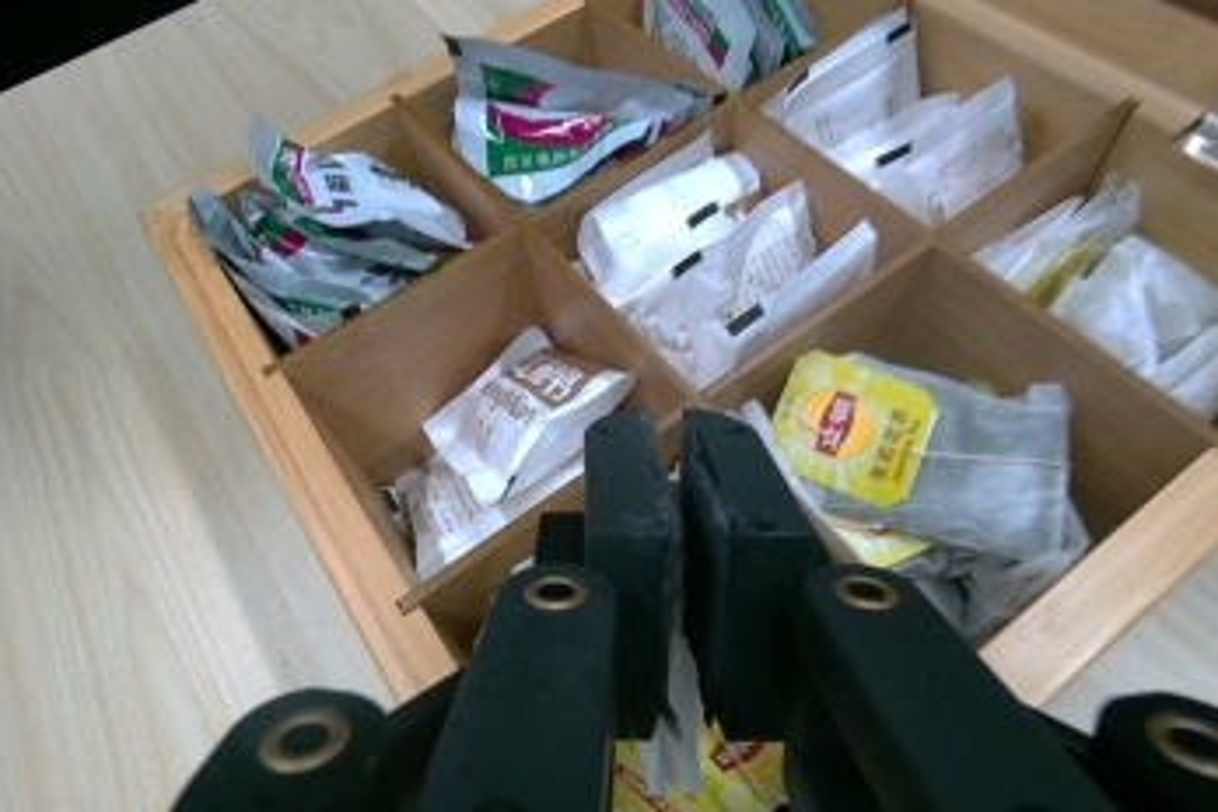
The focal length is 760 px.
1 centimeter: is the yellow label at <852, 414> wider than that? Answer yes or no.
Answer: Yes
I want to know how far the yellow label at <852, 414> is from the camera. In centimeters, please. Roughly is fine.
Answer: Approximately 17 centimeters.
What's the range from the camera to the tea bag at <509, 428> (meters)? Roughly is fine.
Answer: It's roughly 0.18 meters from the lens.
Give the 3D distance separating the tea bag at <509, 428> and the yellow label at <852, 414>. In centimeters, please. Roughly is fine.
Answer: They're about 8 centimeters apart.
